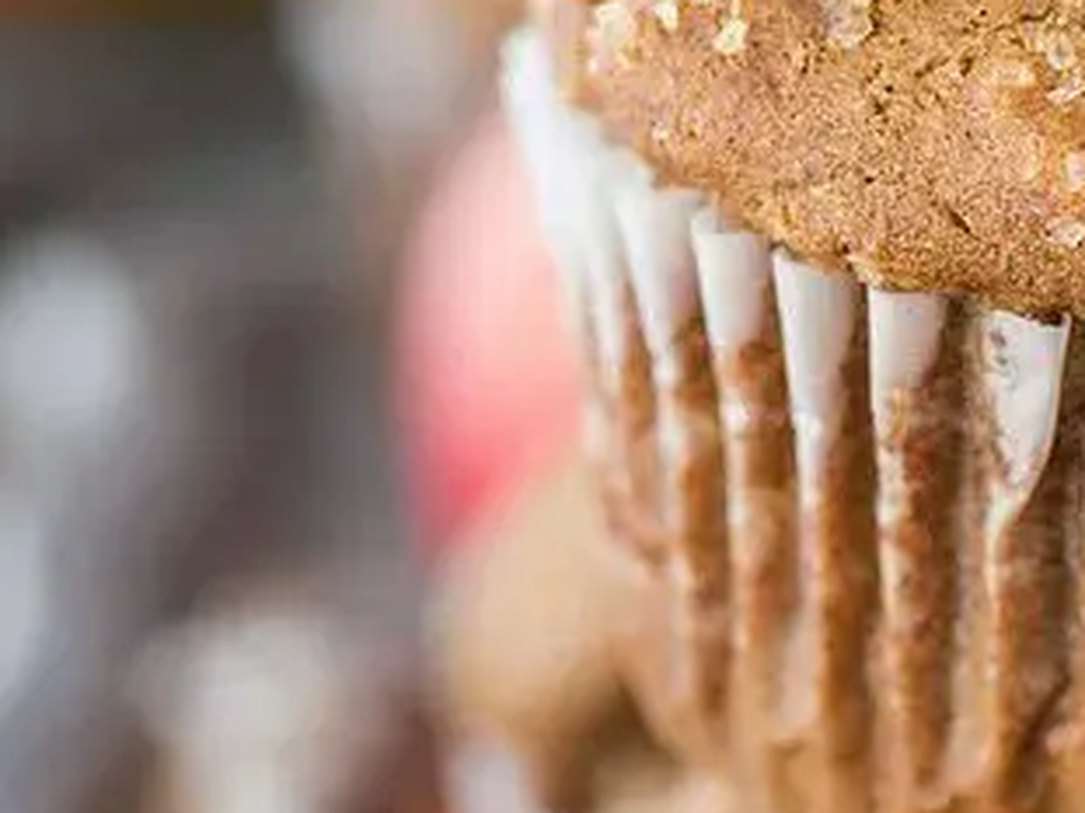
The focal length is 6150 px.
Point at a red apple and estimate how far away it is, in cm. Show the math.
Location: (479, 343)
Edge pixels: (465, 532), (493, 116)
Size in the image = sqrt((493 - 465)^2 + (532 - 116)^2) = 417 px
Actual size: about 3.3 cm
Depth = focal length * actual size / size in the image = 6150 * 3.3 / 417 = 48.7 cm
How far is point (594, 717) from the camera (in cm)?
38.9
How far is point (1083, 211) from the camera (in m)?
0.293
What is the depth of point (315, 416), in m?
0.531
